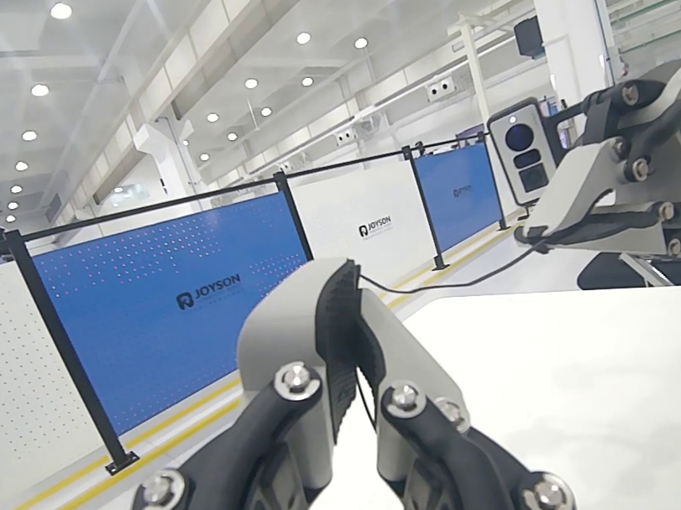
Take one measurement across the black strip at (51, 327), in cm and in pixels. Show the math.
Actual size ≈ 114.0 cm
Edges: (5, 237), (124, 467)
Size in pixels = √((124 − 5)² + (467 − 237)²) = 259 px
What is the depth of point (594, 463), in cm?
31.3
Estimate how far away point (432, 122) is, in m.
6.007
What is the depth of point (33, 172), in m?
5.957
